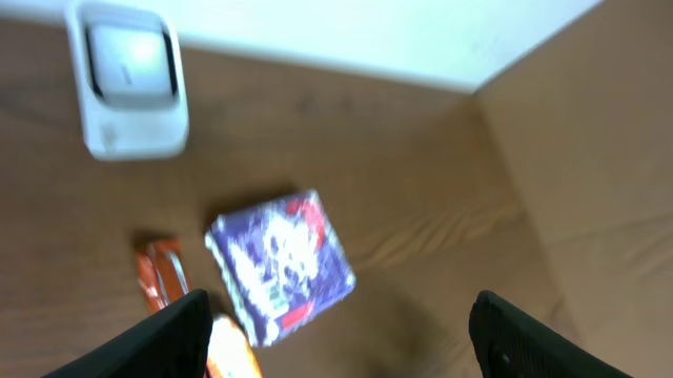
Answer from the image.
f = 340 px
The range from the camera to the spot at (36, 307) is 275 millimetres.
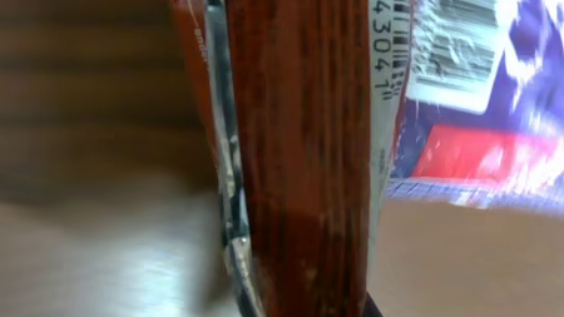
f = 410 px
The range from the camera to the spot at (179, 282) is 127 millimetres.
